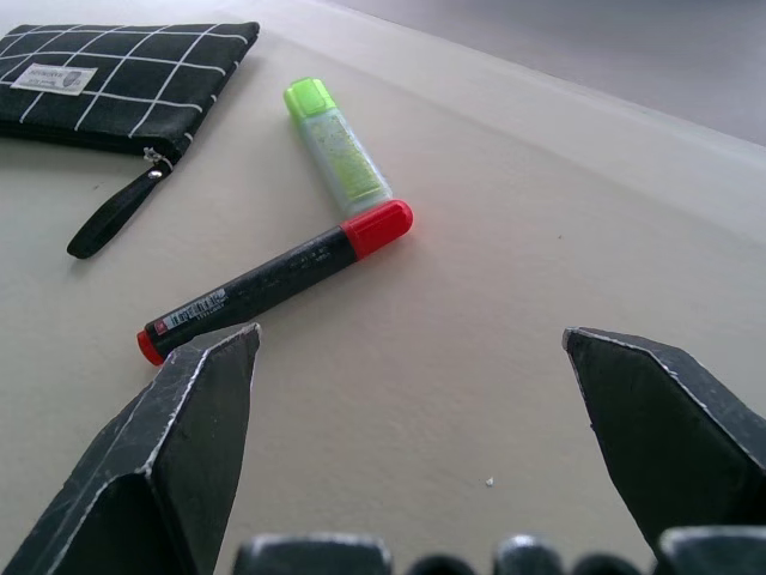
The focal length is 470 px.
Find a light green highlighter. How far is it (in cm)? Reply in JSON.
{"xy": [357, 185], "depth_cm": 21.6}
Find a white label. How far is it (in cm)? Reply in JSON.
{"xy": [211, 302], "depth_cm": 18.9}
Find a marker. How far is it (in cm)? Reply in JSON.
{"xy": [251, 294], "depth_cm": 19.1}
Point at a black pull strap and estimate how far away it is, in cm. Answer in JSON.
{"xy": [121, 206], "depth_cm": 23.3}
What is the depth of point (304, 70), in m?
0.291
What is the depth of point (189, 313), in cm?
18.7
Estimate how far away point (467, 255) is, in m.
0.196
